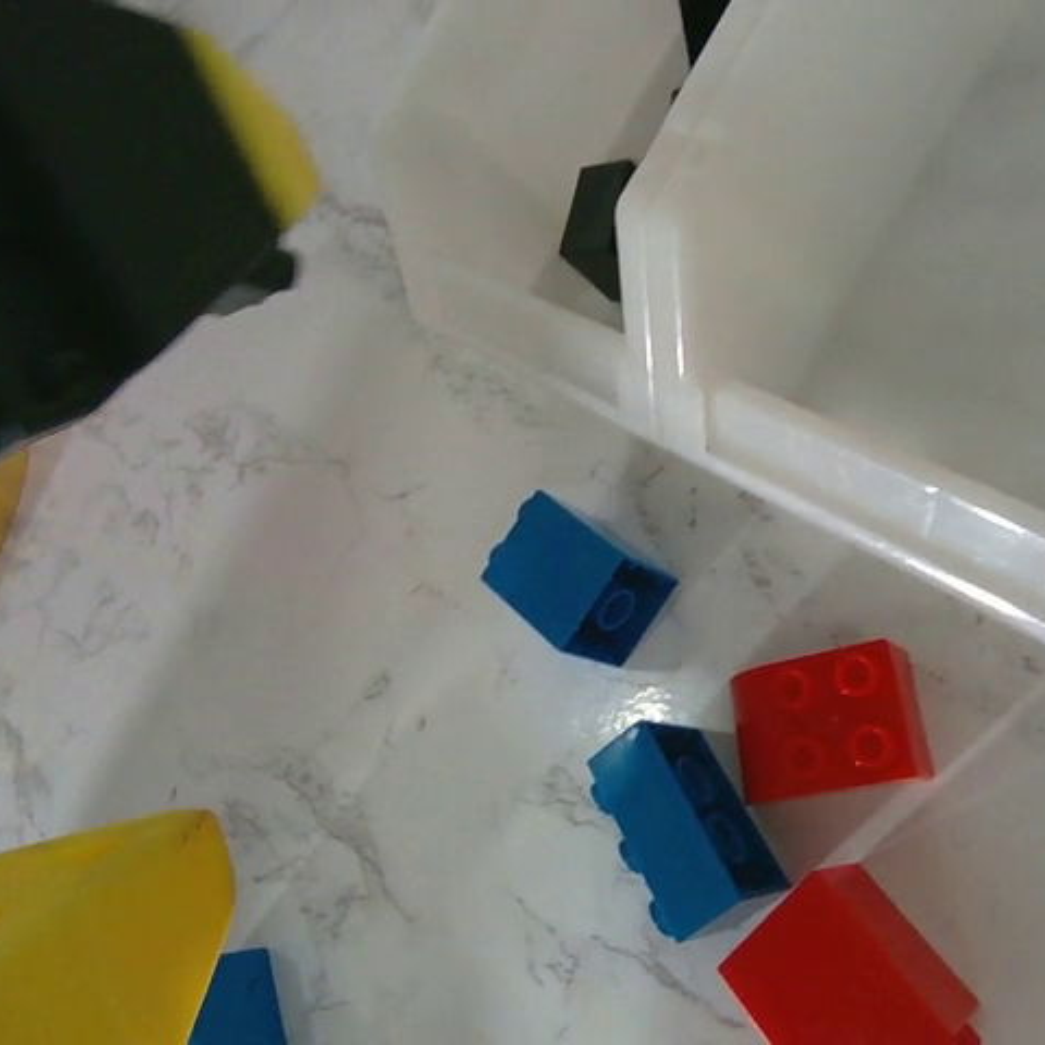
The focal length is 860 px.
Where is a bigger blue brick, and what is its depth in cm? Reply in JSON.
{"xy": [693, 839], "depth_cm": 19.4}
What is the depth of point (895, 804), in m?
0.204
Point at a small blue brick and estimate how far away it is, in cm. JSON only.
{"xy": [242, 1000], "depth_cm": 27.5}
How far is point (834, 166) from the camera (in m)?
0.214
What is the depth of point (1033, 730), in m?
0.194
